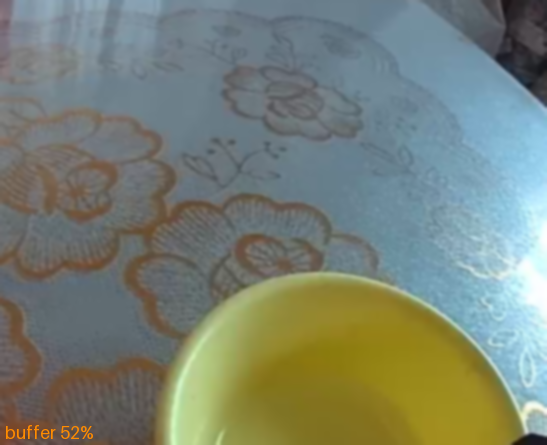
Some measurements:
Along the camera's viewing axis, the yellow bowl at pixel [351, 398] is 16.8 cm out.
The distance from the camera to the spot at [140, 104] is 28.1 cm.
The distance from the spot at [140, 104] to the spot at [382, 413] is 21.0 cm.
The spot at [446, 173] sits 31.5 cm from the camera.
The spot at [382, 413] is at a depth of 16.6 cm.
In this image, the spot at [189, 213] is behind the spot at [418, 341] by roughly 6.5 cm.
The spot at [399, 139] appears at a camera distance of 32.6 cm.
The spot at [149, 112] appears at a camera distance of 27.6 cm.
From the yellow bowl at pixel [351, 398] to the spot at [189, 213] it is 10.9 cm.
